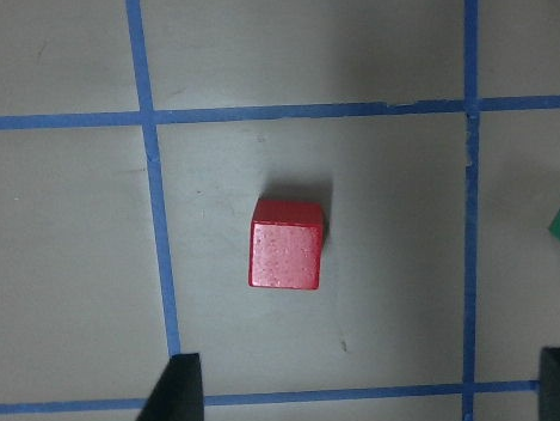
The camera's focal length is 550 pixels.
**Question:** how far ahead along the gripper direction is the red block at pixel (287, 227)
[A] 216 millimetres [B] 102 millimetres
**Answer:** [A] 216 millimetres

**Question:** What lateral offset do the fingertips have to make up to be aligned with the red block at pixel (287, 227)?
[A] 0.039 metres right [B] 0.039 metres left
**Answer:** [B] 0.039 metres left

